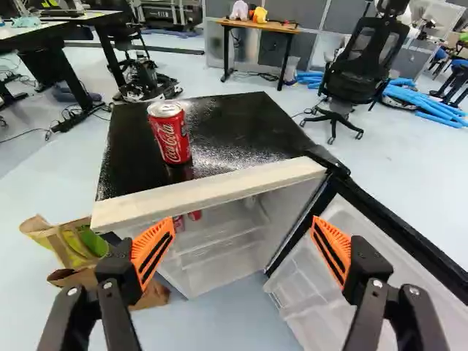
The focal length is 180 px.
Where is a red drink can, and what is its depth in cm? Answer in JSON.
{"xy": [170, 134], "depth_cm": 29.9}
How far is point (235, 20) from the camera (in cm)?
213.1
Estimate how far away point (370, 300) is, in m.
0.09
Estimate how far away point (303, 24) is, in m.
2.43
